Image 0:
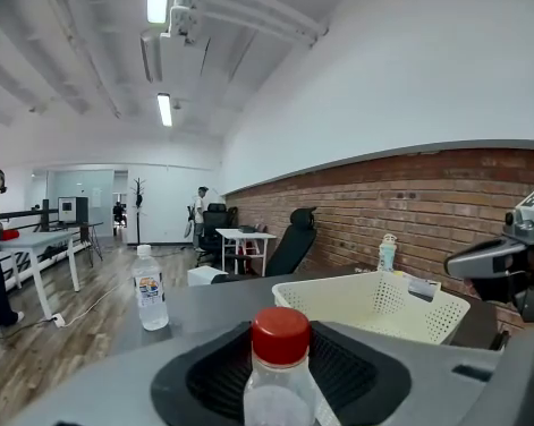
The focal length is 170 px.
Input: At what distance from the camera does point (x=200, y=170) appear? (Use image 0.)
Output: Roughly 4.61 m.
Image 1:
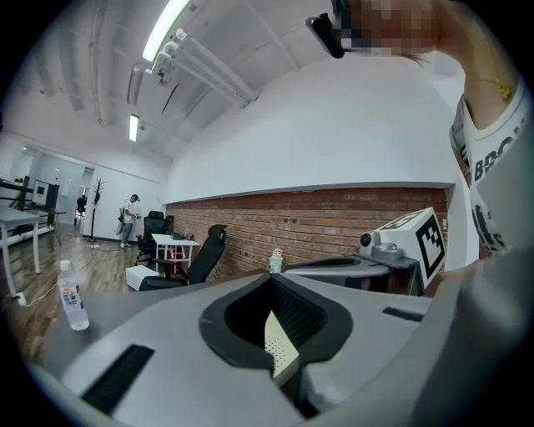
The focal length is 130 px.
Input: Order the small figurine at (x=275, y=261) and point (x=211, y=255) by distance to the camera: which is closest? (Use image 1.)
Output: Looks like the small figurine at (x=275, y=261).
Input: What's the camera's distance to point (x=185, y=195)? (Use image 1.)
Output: Depth: 2.10 m.
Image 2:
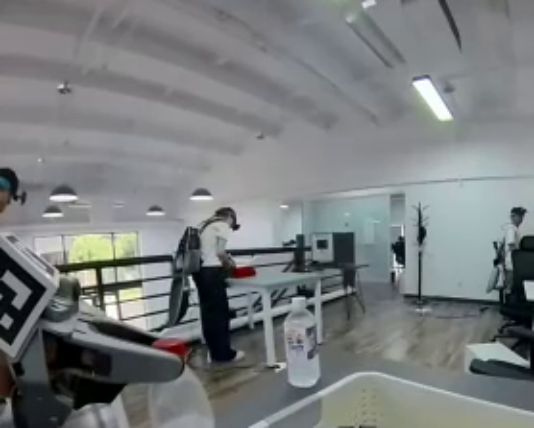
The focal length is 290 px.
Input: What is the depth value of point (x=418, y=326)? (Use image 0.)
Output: About 0.27 m.
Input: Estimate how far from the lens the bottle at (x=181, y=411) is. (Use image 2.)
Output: Approximately 0.24 m.
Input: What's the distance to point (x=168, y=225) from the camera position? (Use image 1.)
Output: Close to 2.59 m.
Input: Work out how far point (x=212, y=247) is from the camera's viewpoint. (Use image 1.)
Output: About 1.14 m from the camera.
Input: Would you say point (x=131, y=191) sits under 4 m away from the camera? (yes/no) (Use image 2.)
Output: no
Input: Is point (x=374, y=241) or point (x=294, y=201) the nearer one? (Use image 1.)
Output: Point (x=374, y=241), it seems.
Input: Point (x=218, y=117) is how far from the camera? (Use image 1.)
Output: Close to 2.02 m.
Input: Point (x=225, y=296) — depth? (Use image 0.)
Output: I'd say 0.53 m.
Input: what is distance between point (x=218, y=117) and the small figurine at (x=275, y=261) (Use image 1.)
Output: That's roughly 2.68 m.
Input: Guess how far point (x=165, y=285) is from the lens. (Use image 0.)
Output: About 2.01 m.
